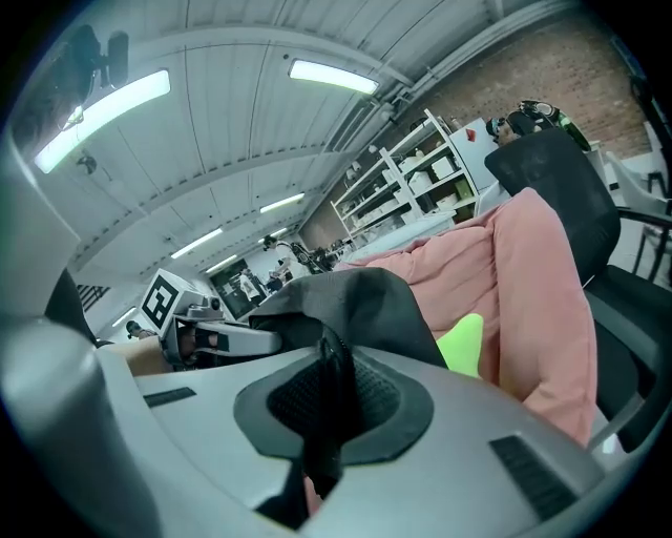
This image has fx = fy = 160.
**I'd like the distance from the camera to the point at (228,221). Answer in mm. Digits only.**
3687

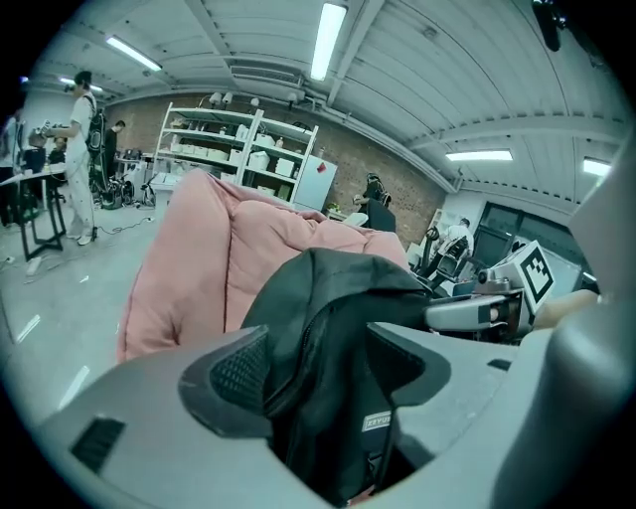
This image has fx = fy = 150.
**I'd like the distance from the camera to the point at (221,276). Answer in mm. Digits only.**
281

